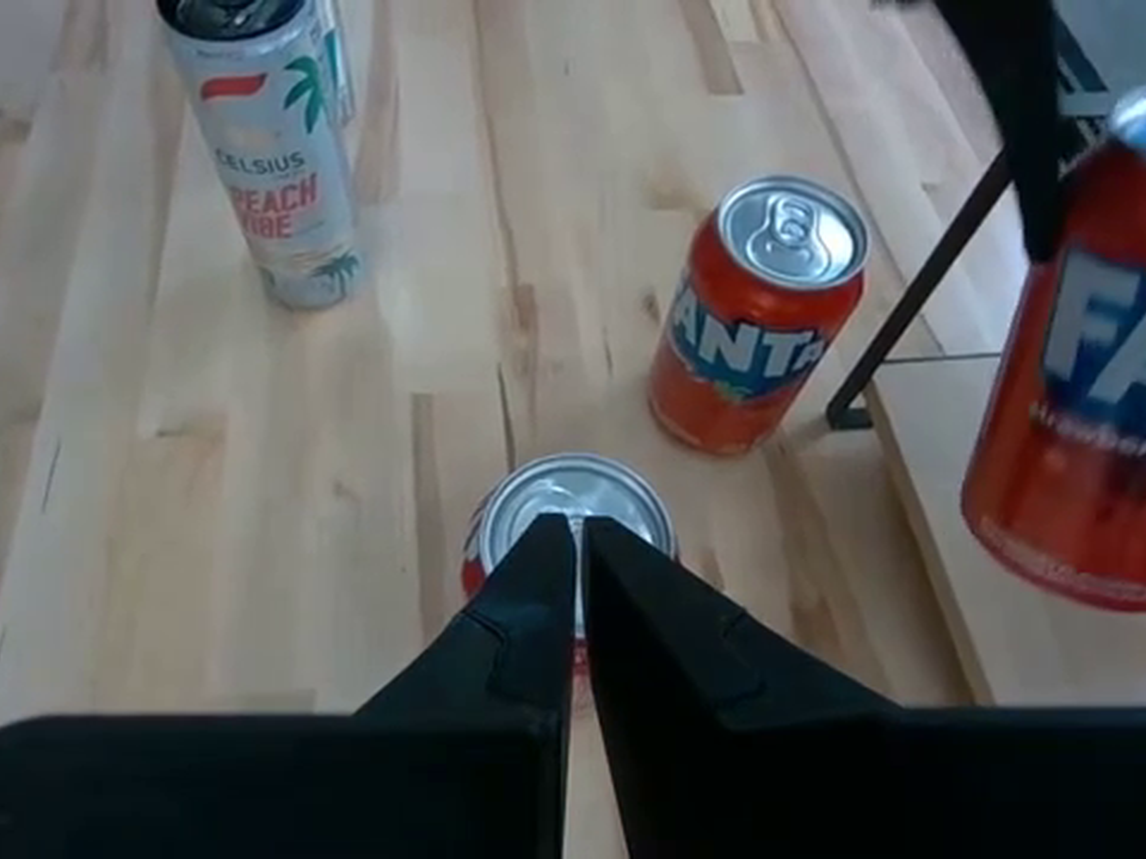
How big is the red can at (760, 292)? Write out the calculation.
True size ≈ 12.3 cm
Edges: (668, 432), (827, 191)
Size in pixels = √((827 - 668)² + (432 - 191)²) = 289 px
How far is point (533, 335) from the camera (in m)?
0.399
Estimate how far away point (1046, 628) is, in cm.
28.6
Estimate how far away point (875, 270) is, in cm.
42.8
